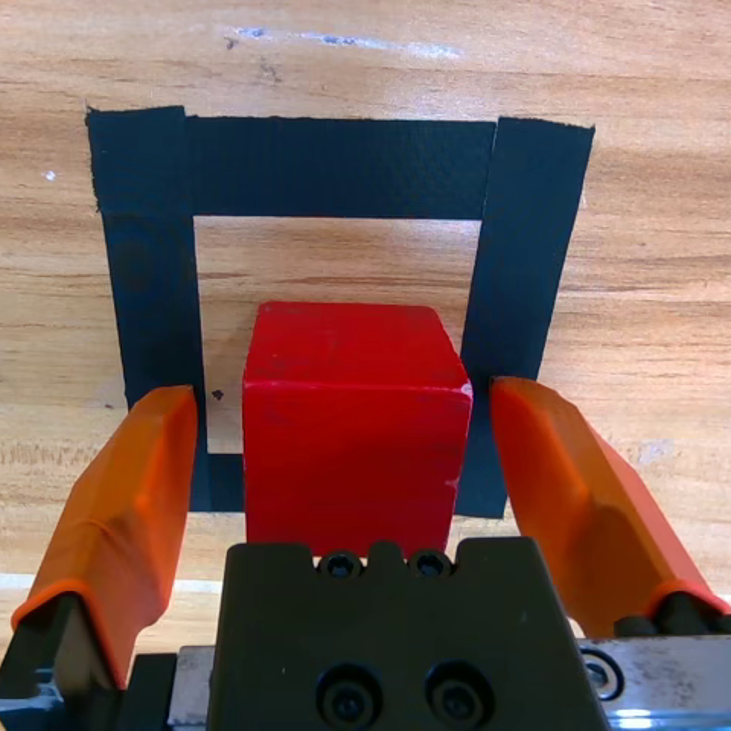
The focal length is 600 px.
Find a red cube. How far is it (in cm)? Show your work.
Location: (355, 389)
Opposite edges: (245, 427), (467, 433)
Apparent span = sqrt((467 - 245)^2 + (433 - 427)^2) = 222 px
True span ≈ 4.0 cm
Depth = focal length * true span / apparent span = 600 * 4.0 / 222 = 10.8 cm
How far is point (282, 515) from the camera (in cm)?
11.7
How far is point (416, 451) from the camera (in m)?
0.109
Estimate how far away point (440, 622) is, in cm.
6.7
